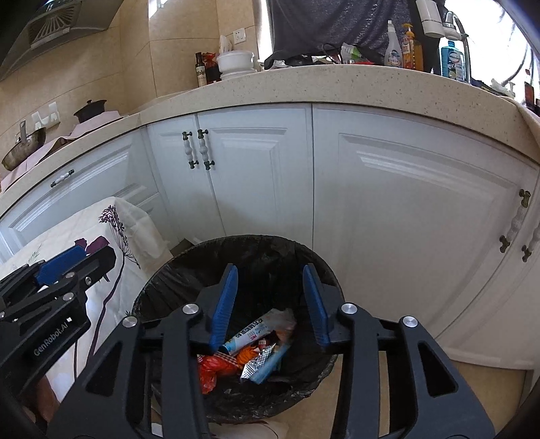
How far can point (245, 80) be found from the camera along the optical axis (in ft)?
1.09

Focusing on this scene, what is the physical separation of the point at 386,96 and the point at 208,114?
0.42 meters

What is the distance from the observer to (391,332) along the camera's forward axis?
0.218 feet

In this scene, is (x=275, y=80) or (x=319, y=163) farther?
(x=319, y=163)

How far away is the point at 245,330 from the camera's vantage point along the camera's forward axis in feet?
1.02

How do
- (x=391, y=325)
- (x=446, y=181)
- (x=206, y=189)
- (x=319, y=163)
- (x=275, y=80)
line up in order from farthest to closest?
(x=206, y=189)
(x=319, y=163)
(x=275, y=80)
(x=446, y=181)
(x=391, y=325)

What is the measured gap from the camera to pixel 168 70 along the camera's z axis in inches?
28.63

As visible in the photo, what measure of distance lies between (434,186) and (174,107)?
0.66 metres

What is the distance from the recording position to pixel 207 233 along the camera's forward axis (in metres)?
0.84

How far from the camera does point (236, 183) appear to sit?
55.2 centimetres

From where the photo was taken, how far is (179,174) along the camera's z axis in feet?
2.36

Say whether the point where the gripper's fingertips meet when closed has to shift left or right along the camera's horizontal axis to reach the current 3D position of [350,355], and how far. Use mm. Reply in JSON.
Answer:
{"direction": "right", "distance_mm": 25}

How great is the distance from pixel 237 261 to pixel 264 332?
0.13 meters

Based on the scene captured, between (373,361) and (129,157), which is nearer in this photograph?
(373,361)

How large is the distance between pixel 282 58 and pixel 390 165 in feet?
2.50

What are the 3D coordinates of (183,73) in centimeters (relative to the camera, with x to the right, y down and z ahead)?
(-44.0, -72.7, 79.5)

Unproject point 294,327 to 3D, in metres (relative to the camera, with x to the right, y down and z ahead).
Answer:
(0.039, 0.180, 0.306)

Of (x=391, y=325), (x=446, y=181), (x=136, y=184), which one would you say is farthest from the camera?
(x=136, y=184)

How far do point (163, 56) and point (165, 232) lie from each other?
90.3 cm

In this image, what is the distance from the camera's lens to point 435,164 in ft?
0.77

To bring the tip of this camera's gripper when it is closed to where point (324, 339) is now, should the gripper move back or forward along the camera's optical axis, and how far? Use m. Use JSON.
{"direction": "back", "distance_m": 0.062}

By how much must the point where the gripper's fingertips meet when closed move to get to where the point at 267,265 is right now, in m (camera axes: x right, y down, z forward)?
(-0.006, 0.042, 0.210)

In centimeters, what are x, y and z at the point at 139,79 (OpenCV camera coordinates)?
(-69.9, -74.0, 76.0)

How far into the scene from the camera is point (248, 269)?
1.151 feet

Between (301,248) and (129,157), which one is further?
(129,157)

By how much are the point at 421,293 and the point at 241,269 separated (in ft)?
1.29

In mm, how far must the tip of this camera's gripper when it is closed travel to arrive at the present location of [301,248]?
171
